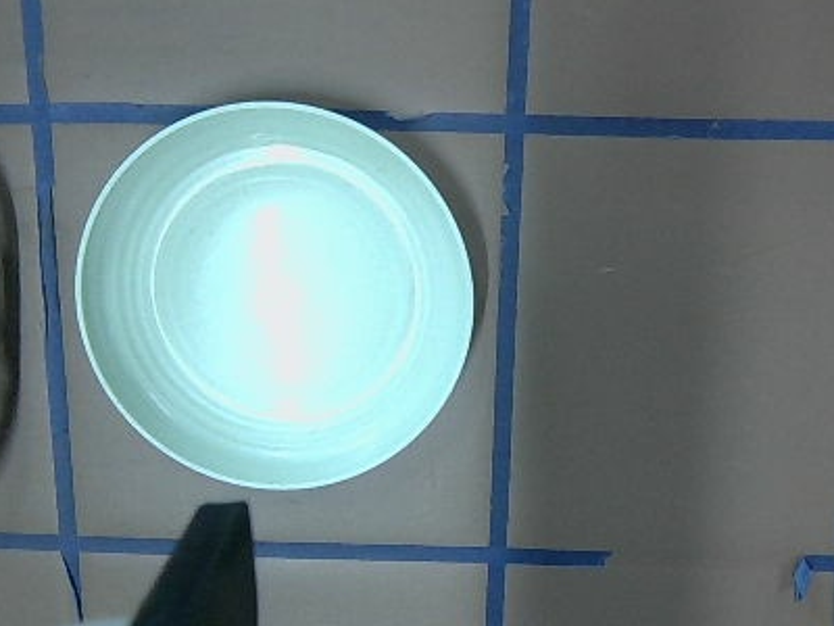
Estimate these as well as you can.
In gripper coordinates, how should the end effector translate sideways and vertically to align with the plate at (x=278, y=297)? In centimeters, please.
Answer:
To center the plate at (x=278, y=297) on the tool axis, the gripper moves 12.0 cm to the left and 3.6 cm down.
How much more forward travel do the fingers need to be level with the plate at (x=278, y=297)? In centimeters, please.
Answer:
That'd be 33.9 cm.
